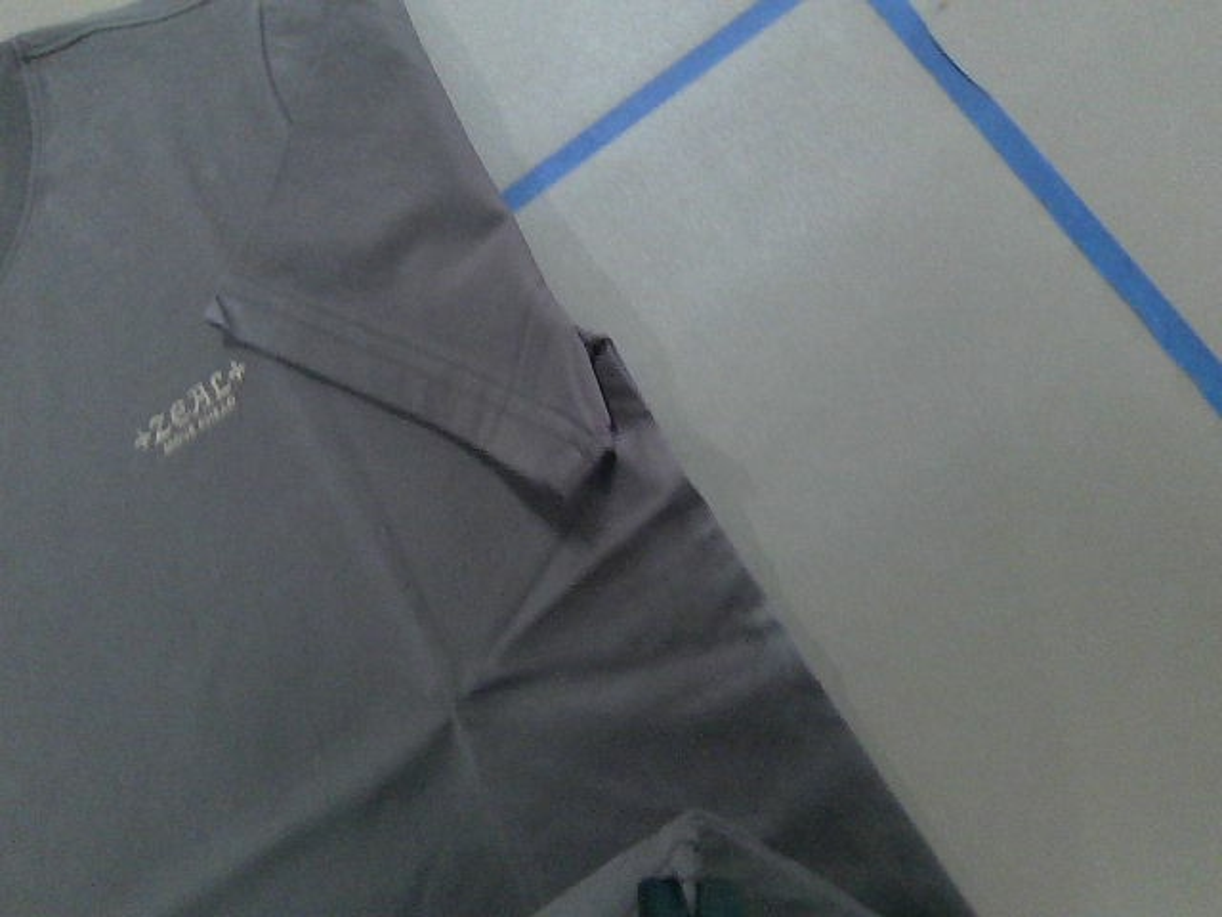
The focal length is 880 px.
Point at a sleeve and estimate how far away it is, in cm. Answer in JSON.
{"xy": [384, 276], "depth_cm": 32.0}
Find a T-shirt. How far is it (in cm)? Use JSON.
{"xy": [384, 625], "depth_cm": 29.5}
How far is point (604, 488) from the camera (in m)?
0.288
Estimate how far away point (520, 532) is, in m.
0.293
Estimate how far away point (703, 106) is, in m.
0.310
